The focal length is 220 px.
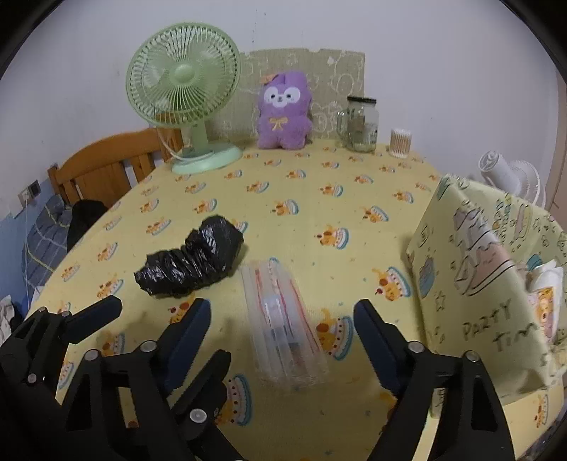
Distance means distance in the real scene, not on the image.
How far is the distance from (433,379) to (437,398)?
0.091 metres

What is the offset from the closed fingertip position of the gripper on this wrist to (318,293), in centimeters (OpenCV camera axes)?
(3.0, 0.5, 4.9)

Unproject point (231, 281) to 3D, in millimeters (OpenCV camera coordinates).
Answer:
(-46, 34, 192)

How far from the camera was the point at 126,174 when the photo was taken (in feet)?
2.196

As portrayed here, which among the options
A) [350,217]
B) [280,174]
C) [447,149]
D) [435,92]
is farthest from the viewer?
[447,149]

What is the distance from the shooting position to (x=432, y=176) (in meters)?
0.374

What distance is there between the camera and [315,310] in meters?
0.165

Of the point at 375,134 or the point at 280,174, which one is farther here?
the point at 375,134

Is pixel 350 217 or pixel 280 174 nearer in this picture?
pixel 350 217

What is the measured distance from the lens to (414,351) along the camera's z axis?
0.063m

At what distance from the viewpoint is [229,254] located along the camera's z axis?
18.7 centimetres

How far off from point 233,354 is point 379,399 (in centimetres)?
10.6

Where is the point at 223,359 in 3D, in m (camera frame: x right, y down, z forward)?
(-0.030, 0.059, 0.098)

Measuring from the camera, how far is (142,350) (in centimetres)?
6.6

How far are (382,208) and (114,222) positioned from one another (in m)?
0.423

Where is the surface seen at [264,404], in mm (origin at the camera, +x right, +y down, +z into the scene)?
(-11, 101, 111)

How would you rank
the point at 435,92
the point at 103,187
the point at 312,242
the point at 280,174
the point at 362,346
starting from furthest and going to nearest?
the point at 103,187, the point at 435,92, the point at 280,174, the point at 312,242, the point at 362,346

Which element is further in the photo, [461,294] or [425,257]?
[425,257]

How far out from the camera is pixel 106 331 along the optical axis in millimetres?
144

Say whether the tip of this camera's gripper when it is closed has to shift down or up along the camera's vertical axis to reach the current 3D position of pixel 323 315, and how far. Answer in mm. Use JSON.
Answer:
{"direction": "down", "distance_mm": 19}

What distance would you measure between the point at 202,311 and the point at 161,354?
37 mm

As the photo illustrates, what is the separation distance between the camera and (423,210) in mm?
268

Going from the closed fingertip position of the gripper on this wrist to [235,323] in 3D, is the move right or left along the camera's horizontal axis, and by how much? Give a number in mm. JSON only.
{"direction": "left", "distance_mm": 37}

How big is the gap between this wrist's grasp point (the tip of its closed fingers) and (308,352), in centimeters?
3.6

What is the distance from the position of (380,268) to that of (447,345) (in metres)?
0.107

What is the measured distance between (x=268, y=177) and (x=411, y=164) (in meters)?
0.342

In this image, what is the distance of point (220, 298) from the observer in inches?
7.01
